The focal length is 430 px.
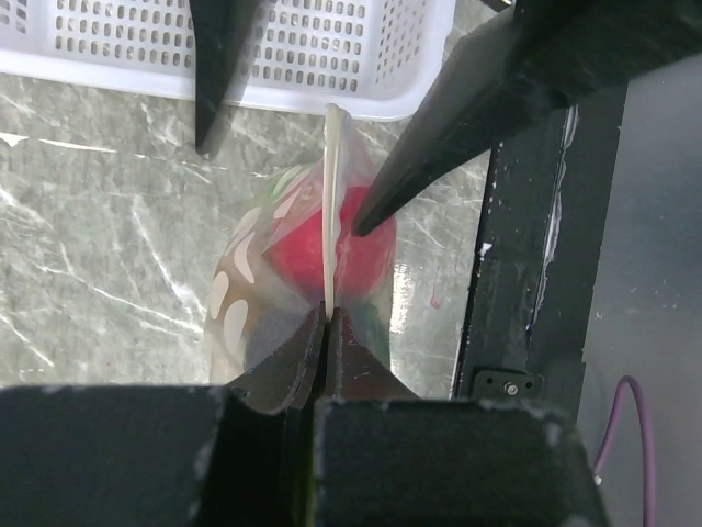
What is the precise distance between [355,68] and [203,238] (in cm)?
20.5

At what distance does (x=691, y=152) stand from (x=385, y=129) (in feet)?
0.996

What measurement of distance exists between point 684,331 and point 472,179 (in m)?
0.271

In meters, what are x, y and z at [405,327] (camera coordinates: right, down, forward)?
(0.053, 0.058, 0.405)

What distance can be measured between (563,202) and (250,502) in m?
0.424

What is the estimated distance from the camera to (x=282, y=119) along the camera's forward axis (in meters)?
0.377

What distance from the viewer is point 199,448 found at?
3.2 cm

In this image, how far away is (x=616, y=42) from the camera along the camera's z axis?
8.0cm

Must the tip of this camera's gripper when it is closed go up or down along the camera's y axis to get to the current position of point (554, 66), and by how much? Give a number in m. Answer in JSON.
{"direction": "up", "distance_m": 0.060}

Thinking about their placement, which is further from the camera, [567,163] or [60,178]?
[567,163]

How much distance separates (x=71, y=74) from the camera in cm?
26.2

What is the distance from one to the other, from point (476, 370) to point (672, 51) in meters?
0.371

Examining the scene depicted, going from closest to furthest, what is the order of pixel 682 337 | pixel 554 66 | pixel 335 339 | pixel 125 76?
1. pixel 554 66
2. pixel 335 339
3. pixel 125 76
4. pixel 682 337

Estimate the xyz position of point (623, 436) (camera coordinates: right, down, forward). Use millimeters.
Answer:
(281, 174, 435)

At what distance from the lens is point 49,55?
0.354 m

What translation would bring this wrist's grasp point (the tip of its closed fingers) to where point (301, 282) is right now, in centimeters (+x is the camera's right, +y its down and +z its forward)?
(-1.4, -1.1, 3.0)

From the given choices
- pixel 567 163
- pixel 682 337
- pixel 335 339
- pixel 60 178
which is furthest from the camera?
pixel 682 337

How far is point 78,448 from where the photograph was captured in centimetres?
3.1

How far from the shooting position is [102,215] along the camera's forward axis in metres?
0.370

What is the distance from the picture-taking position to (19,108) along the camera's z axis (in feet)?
1.170

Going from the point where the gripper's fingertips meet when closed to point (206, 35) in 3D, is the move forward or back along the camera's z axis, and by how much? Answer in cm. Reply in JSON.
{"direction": "back", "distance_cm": 3.6}

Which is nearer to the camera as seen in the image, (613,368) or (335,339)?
(335,339)

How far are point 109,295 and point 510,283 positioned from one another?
368mm

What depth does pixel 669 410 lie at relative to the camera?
1.434ft

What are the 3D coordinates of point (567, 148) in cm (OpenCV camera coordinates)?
(20.5, -11.0, 40.0)

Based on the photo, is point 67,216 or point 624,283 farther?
point 624,283

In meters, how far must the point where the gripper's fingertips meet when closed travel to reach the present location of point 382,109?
0.182
